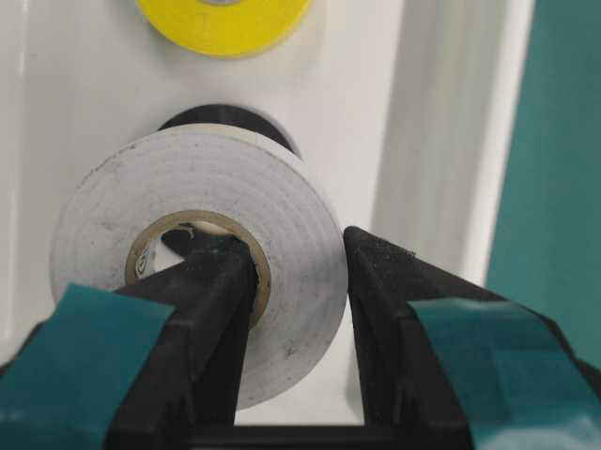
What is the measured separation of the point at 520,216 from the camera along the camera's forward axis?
10.28 inches

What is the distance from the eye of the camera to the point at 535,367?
0.238 ft

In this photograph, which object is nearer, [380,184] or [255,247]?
[255,247]

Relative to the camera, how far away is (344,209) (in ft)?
0.87

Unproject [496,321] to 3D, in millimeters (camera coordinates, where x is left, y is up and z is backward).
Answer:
(-28, -14, -82)

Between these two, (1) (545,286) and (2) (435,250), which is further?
(1) (545,286)

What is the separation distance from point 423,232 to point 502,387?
7.22 inches

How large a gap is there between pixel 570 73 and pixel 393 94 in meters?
0.07

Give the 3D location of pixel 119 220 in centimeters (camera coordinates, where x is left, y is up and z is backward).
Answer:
(3.8, 0.0, -13.1)

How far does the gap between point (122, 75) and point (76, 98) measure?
0.077 ft

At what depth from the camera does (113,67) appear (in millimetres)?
260

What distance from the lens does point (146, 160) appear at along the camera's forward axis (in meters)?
0.13

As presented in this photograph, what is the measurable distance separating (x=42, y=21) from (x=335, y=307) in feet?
0.65

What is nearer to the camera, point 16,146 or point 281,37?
point 281,37

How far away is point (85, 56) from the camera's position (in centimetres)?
26.0

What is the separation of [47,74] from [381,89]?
0.15 meters

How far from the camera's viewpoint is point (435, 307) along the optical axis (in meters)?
0.09

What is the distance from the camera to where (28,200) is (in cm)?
27.2

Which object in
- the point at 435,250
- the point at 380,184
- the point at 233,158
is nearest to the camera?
the point at 233,158

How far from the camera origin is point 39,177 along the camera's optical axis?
0.27m

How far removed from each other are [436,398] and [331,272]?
65 mm

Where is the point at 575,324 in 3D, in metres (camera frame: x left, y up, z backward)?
(-0.128, -0.047, -0.267)

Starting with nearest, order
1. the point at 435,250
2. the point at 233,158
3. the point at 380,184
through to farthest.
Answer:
the point at 233,158, the point at 435,250, the point at 380,184
